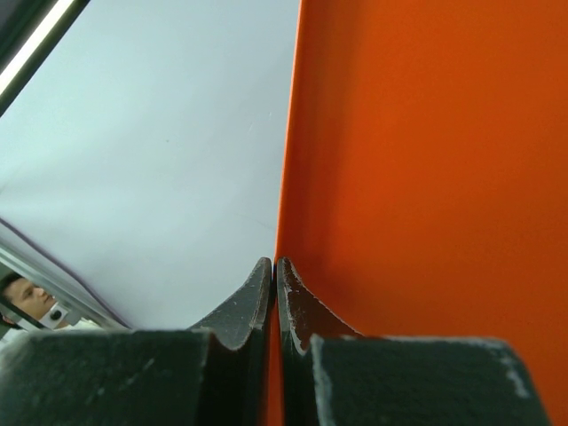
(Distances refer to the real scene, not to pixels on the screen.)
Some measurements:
Tell me how far it is between the point at (426, 152) and the point at (470, 327). 78 mm
For this image, determine the depth of the point at (383, 181). 148 mm
What depth does the camera see the point at (243, 246) at? 868 mm
How far off is the point at (309, 201) from whoever took this picture? 150 mm
Looking at this photo, what's the depth of the point at (426, 152)? 143 mm
I'd like the distance from the camera to the point at (470, 327). 149 mm
